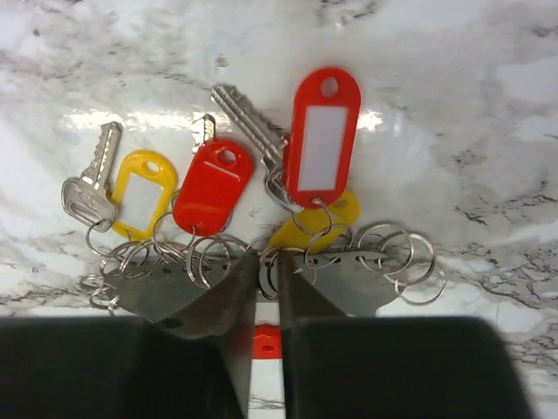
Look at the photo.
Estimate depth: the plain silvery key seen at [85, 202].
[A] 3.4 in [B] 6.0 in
B
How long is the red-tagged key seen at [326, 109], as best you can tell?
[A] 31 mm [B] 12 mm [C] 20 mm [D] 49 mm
D
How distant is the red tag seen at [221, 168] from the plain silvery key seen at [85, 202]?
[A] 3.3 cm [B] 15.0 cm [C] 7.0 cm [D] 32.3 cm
C
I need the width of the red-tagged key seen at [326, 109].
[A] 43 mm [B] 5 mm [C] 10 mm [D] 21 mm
D
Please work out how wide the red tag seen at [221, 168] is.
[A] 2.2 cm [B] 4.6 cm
A
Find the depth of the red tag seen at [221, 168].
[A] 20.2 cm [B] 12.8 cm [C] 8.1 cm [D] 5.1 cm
B
